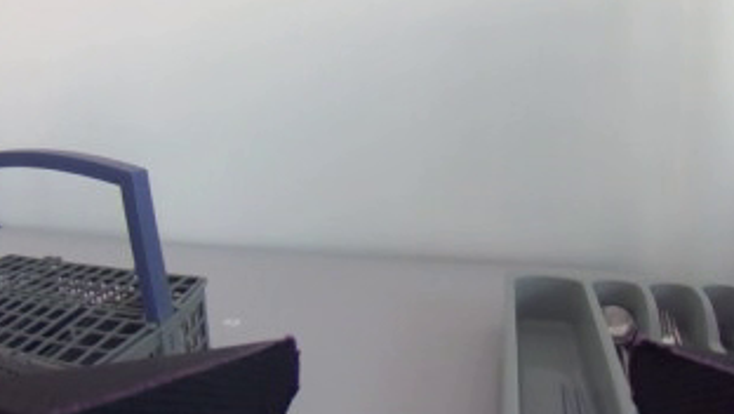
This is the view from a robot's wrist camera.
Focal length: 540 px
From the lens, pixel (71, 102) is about 871 mm away.
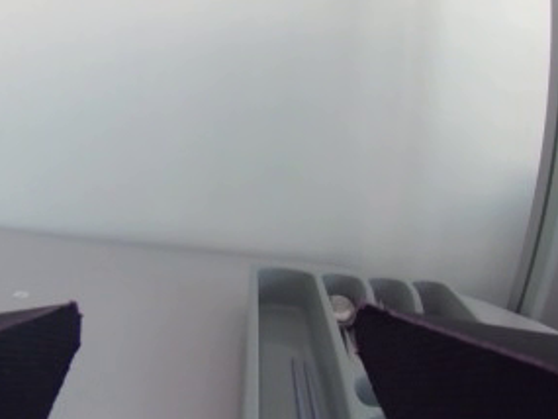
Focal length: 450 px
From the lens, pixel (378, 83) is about 798 mm away.
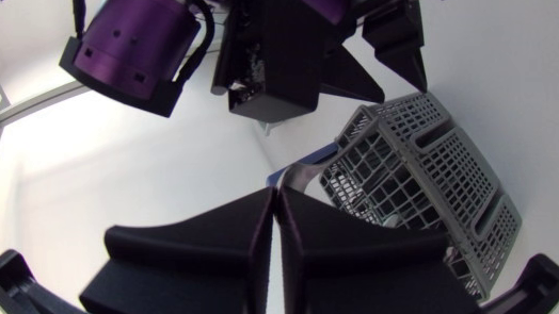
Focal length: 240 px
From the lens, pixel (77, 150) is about 769 mm away.
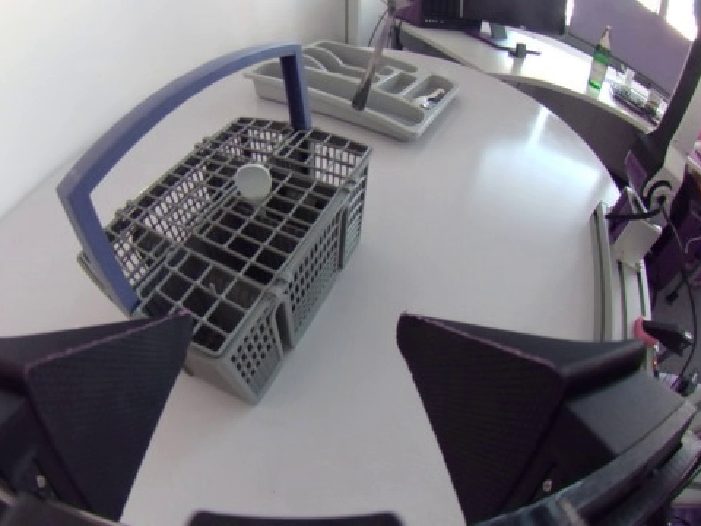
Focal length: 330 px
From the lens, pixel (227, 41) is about 700 mm away.
